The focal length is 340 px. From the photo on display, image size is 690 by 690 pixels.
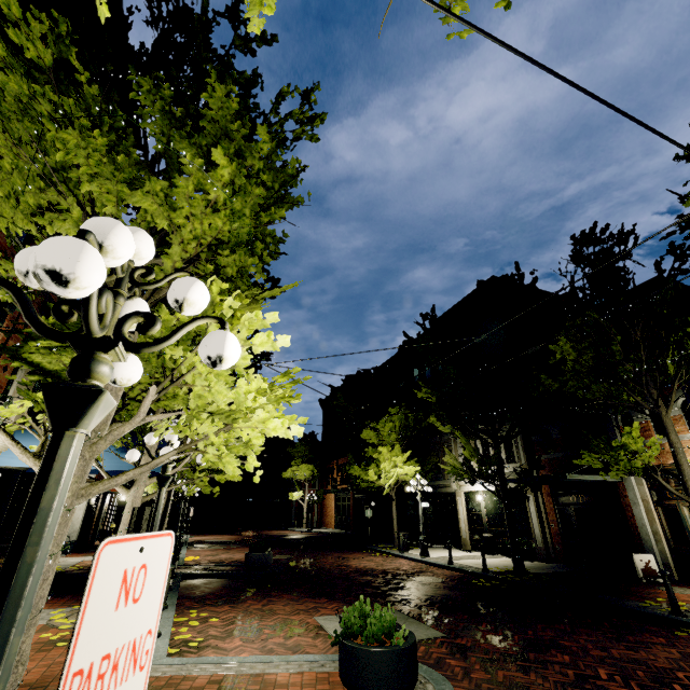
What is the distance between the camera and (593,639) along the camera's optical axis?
21.4 feet

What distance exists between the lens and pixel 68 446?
5.40 feet

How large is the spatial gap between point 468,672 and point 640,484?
443 inches

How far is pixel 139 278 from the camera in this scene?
15.7 ft

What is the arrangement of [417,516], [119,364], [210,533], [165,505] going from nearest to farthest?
[119,364]
[165,505]
[417,516]
[210,533]

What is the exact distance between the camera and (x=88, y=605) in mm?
722

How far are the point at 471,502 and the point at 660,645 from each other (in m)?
13.6

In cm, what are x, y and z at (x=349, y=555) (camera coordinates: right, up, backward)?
(25, -1082, -1770)

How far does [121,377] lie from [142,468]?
79.0 inches

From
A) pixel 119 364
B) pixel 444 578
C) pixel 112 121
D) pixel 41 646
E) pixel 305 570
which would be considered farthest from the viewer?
pixel 305 570

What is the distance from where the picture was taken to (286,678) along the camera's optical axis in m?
4.68

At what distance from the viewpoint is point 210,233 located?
4.55 meters

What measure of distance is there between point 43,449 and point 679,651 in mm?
10367

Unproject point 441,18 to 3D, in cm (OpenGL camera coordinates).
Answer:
(69, 234, -248)

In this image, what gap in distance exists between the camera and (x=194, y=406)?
372 centimetres

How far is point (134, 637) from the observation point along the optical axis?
858 mm

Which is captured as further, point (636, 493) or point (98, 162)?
point (636, 493)

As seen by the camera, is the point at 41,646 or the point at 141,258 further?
the point at 41,646

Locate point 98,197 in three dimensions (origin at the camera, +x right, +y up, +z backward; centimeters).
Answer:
(-269, 161, -377)

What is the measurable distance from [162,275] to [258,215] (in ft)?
5.46

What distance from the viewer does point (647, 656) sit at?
19.0 feet

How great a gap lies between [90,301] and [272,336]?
200 cm

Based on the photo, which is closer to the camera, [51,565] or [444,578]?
[51,565]
